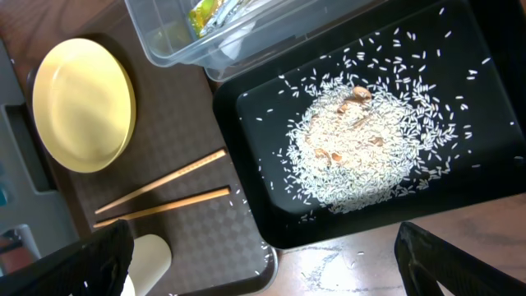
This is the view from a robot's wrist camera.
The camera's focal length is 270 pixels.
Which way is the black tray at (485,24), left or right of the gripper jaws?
right
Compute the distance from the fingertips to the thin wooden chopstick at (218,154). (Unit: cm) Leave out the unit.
24
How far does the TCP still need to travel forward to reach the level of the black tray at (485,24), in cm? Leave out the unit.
19
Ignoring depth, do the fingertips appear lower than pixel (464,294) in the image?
no
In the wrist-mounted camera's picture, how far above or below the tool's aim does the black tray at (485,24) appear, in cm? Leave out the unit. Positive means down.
-7
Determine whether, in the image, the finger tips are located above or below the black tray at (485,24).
below
